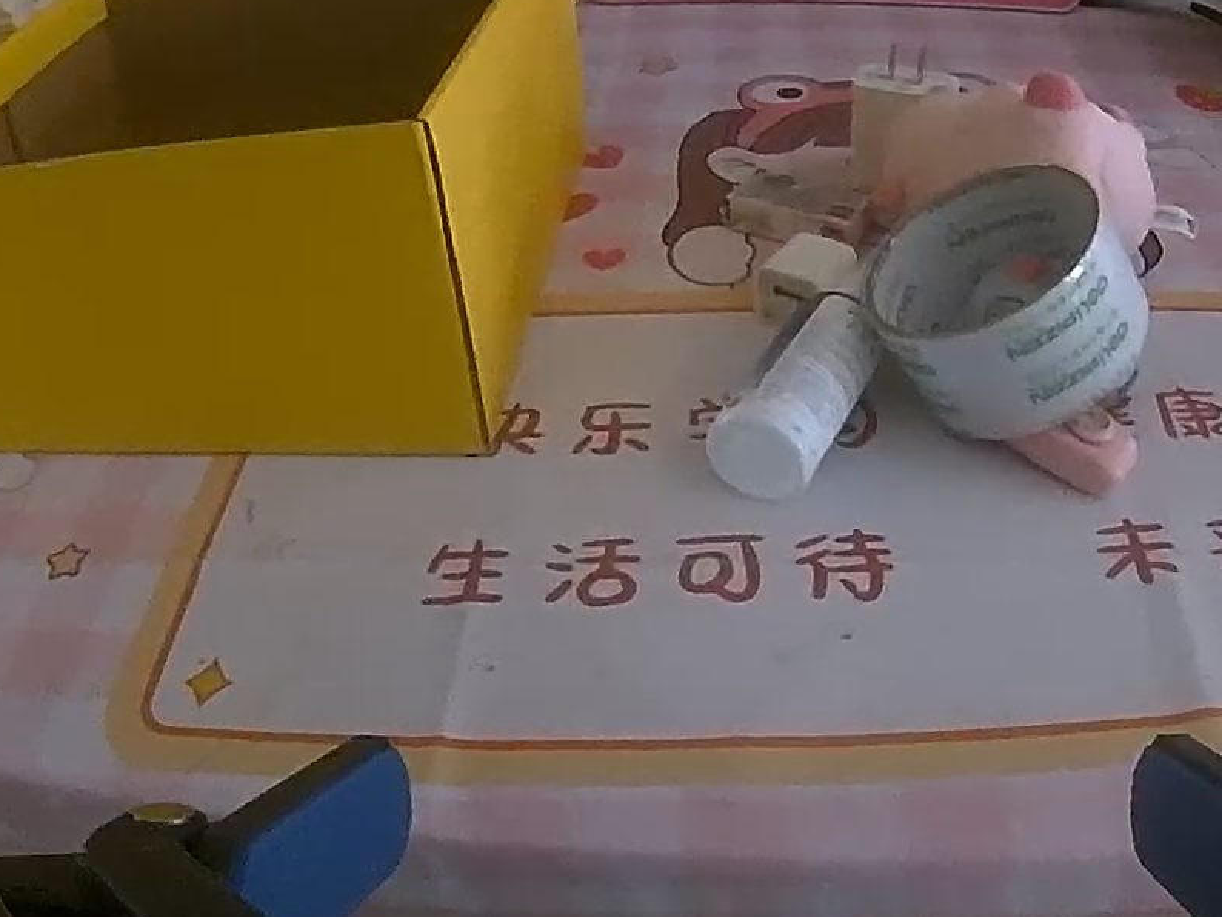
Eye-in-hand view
With the gripper fingers opening to 0.01 metres, is the white tube too wide to fit between them? Return a boolean.
Answer:
true
Going by the photo, to move the small white charger cube located at 805,274 to where the pink plush pig is, would you go right or left?
Answer:
right
If the robot picked up the white tube, which horizontal direction would it need to carry it to reach the pink plush pig?
Answer:
right
Hey, how would you shift the white plug adapter located at 898,90 so it ends up where the small white charger cube located at 805,274 is? Use the camera's left/right, up/down and forward/back. In m, please.
Answer:
left by 0.041 metres / down by 0.091 metres / back by 0.063 metres
Looking at the picture, is the white tube down or up from the white plug adapter? Just say which.
Answer:
down
In the image, going from the white tube to the pink plush pig, is the direction up or down?
Answer:
up
